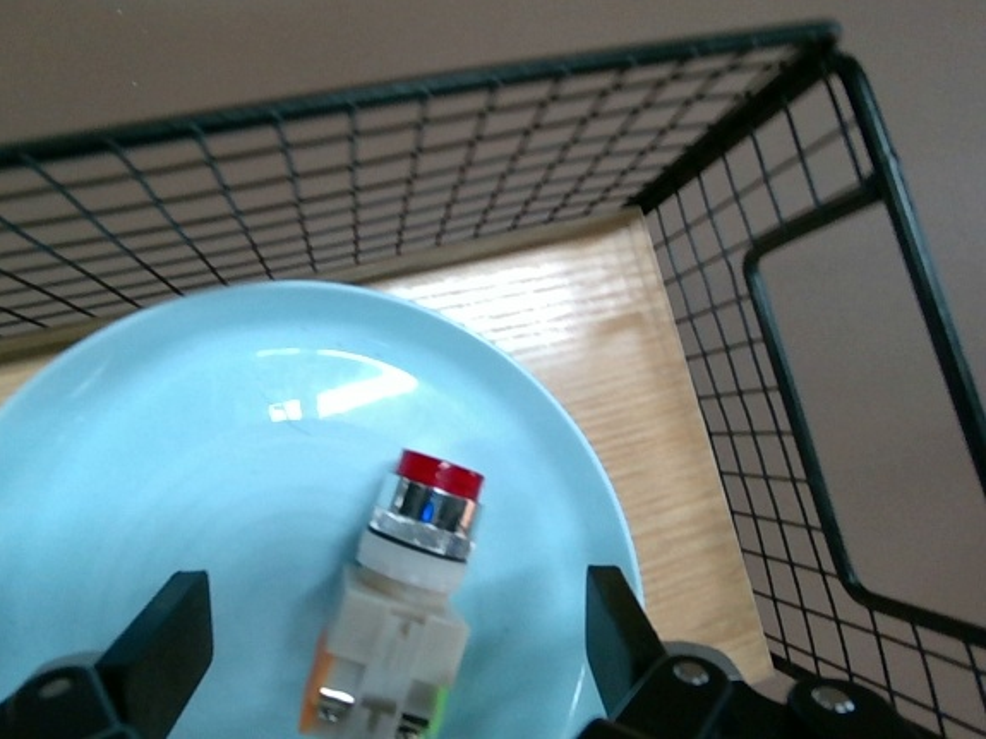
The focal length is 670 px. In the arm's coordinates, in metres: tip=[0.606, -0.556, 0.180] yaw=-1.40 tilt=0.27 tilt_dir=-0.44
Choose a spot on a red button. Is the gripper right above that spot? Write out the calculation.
Red button: pixel (398, 618)
Where the gripper would land: (393, 566)
Gap right in the image ≈ 0.001 m
Gap up in the image ≈ -0.013 m
Image right, in the arm's axes = (cos(yaw), sin(yaw)) = (cos(-1.40), sin(-1.40)) = (0.170, -0.985)
Image up, in the arm's axes = (-sin(yaw), cos(yaw)) = (0.985, 0.170)
Move = gap right × image right + gap up × image up = 0.001 × (0.170, -0.985) + (-0.013) × (0.985, 0.170) = (-0.013, -0.003) m
Target = tip + move = (0.606, -0.556) + (-0.013, -0.003) = (0.593, -0.559) m
Distance to move = √((-0.013)² + (-0.003)²) = 0.013 m
Lined up (within 0.02 m)? 0.013 < 0.02, so yes
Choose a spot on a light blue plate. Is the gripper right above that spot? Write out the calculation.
Light blue plate: pixel (110, 480)
Where the gripper would land: (393, 566)
Gap right in the image ≈ -0.083 m
Gap up in the image ≈ 0.024 m
Image right, in the arm's axes = (cos(yaw), sin(yaw)) = (cos(-1.40), sin(-1.40)) = (0.170, -0.985)
Image up, in the arm's axes = (-sin(yaw), cos(yaw)) = (0.985, 0.170)
Move = gap right × image right + gap up × image up = -0.083 × (0.170, -0.985) + 0.024 × (0.985, 0.170) = (0.010, 0.086) m
Target = tip + move = (0.606, -0.556) + (0.010, 0.086) = (0.616, -0.470) m
Distance to move = √(0.010² + 0.086²) = 0.087 m
Lined up (within 0.02 m)? 0.087 ≥ 0.02, so no
